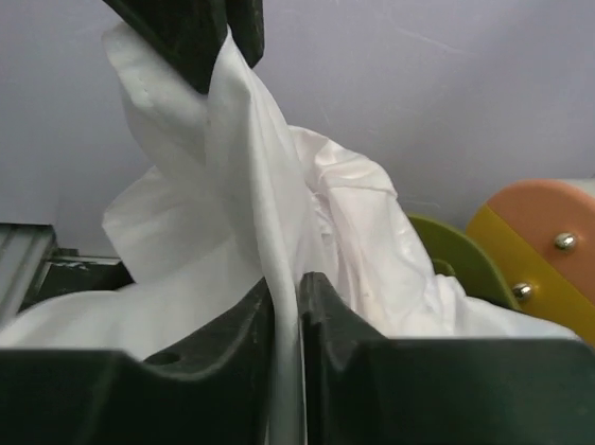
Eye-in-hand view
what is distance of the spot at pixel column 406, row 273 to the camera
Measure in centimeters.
Roughly 21.7 cm.

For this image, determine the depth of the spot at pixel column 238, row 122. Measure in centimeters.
Depth: 10.8 cm.

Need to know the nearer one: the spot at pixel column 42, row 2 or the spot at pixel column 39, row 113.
Going with the spot at pixel column 42, row 2.

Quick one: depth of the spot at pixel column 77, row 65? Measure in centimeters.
Roughly 42.7 cm from the viewpoint.

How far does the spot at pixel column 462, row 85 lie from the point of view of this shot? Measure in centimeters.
Close to 48.7 cm.

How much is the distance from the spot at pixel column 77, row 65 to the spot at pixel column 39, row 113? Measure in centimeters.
Estimated: 7.5 cm.

